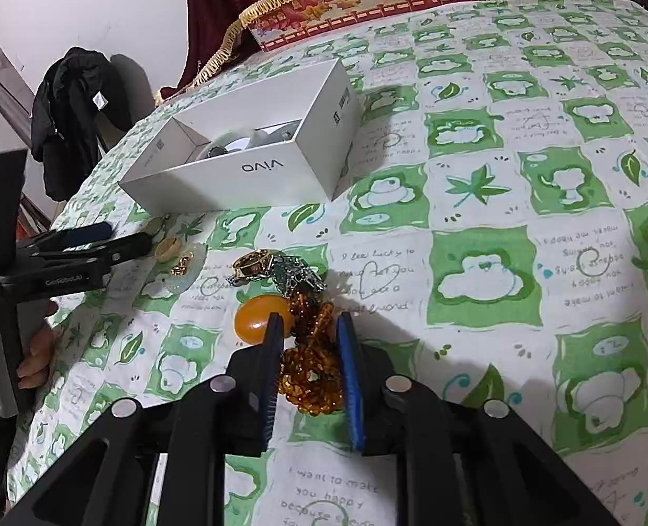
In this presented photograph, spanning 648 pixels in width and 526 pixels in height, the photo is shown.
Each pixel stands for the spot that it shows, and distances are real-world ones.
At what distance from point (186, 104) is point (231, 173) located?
0.387m

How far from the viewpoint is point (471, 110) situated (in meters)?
0.168

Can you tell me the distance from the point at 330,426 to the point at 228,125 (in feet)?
0.847

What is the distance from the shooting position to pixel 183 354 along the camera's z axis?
0.151 metres

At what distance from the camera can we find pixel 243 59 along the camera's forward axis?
0.544 meters

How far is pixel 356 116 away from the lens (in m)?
0.205

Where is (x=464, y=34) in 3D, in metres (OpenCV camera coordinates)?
(0.141, -0.221, 0.234)

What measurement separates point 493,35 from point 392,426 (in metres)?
0.326

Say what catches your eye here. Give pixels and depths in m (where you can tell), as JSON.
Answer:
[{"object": "desk", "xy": [573, 195], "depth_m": 0.111}, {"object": "orange oval stone", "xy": [259, 316]}, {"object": "gold ring", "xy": [252, 263]}, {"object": "amber bead strand", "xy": [312, 368]}]

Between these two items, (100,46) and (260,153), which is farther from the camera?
(100,46)

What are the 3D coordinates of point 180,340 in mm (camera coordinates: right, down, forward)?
(-76, 43, 157)

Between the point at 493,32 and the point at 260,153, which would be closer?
the point at 260,153

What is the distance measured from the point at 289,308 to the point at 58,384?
21.7cm

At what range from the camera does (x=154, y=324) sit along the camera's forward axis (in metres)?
0.173

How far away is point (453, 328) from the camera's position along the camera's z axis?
10.8 centimetres

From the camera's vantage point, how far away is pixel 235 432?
6.5 cm

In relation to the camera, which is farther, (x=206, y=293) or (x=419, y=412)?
(x=206, y=293)

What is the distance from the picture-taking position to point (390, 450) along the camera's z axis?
2.62 inches
